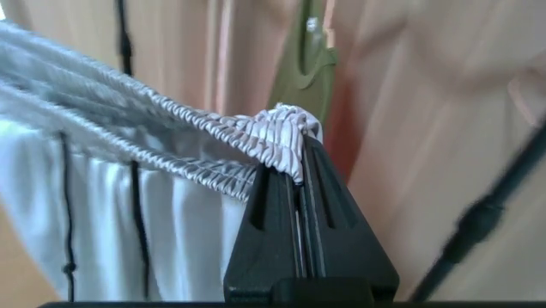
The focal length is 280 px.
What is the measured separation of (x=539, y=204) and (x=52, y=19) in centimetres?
117.4

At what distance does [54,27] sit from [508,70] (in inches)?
41.54

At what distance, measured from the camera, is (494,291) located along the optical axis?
0.53 metres

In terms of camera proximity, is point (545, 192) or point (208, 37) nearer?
point (545, 192)

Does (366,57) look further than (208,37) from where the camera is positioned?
No

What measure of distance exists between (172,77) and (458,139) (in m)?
0.64

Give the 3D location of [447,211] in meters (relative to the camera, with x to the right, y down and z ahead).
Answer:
(0.313, 0.102, 0.492)

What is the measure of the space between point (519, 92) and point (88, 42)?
3.143 ft

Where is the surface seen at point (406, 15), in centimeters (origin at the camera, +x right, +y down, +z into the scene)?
(18.4, -19.0, 37.9)

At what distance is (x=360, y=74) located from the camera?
1.469ft

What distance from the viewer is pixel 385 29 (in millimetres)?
399

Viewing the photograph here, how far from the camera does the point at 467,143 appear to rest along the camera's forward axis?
422mm

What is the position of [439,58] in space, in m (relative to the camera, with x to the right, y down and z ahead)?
(0.234, -0.133, 0.385)

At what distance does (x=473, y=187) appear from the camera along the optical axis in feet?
1.48

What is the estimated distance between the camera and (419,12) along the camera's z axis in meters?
0.37

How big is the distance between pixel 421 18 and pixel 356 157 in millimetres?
250

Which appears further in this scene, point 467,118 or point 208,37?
point 208,37

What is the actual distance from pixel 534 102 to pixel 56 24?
1.08m

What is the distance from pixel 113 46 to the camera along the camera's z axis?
28.76 inches

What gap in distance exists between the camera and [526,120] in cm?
37.6

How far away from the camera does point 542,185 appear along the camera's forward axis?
0.41m
